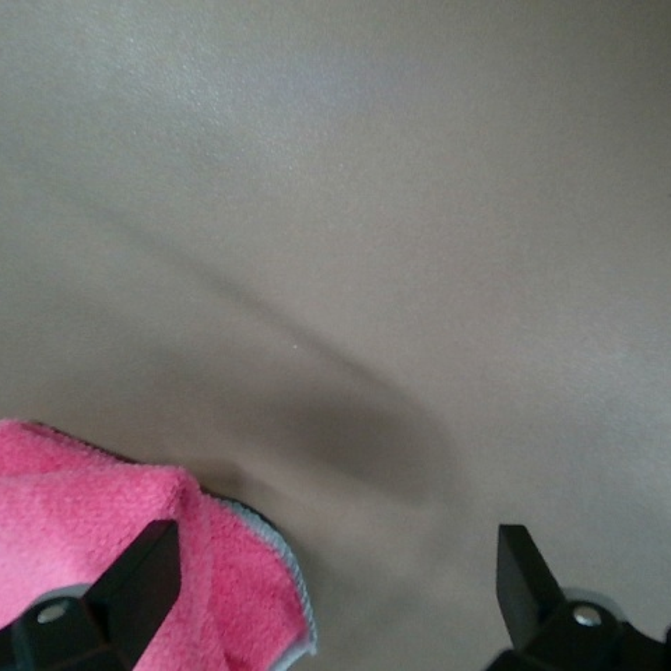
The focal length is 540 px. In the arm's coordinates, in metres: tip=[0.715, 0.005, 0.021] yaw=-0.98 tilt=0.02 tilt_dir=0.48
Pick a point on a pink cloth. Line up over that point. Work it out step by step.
Pink cloth: pixel (97, 547)
Going straight down, the gripper lands at: (347, 504)
Gap right in the picture ≈ -0.067 m
Gap up in the picture ≈ 0.005 m, ignoring height (the point only appears below the landing spot because of the viewpoint)
Picture right, in the arm's axes = (cos(yaw), sin(yaw)) = (cos(-0.98), sin(-0.98)) = (0.557, -0.830)
Picture up, in the arm's axes = (-sin(yaw), cos(yaw)) = (0.830, 0.557)
Move = gap right · picture right + gap up · picture up = -0.067 · (0.557, -0.830) + 0.005 · (0.830, 0.557) = (-0.033, 0.058) m
New position = tip + move = (0.715, 0.005) + (-0.033, 0.058) = (0.682, 0.063) m
Length of the move = √((-0.033)² + 0.058²) = 0.067 m
Lined up to begin with (within 0.02 m)? 0.067 ≥ 0.02, so no
